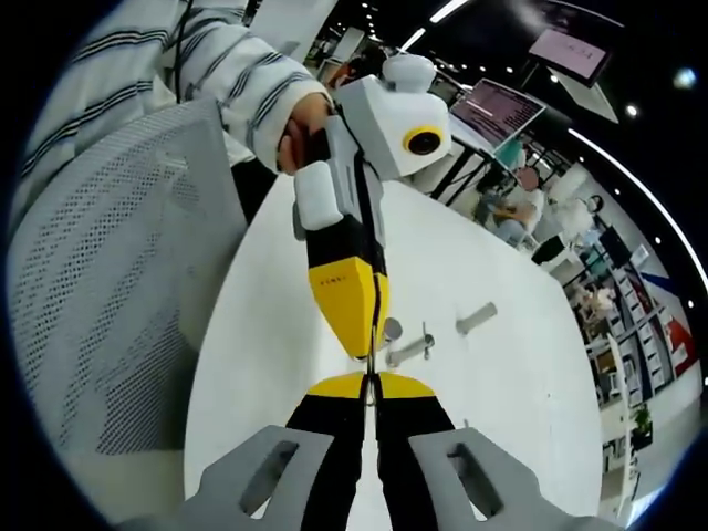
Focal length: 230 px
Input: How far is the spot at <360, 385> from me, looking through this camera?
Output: Roughly 9.7 centimeters from the viewpoint.
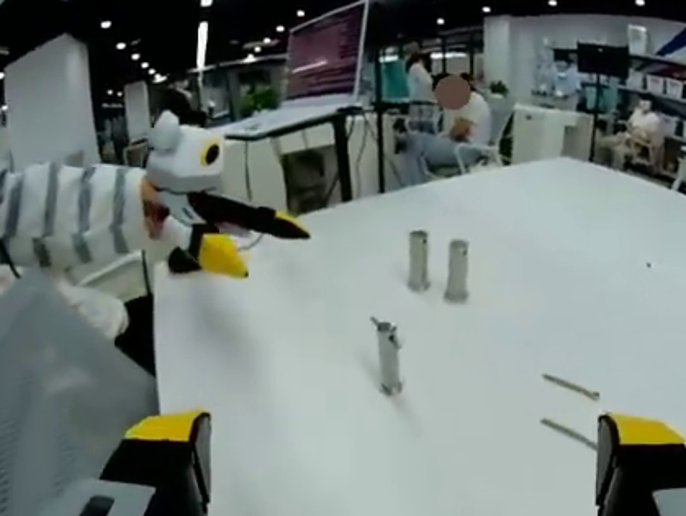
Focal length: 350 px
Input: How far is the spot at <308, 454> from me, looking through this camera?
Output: Roughly 21.3 centimeters from the viewpoint.
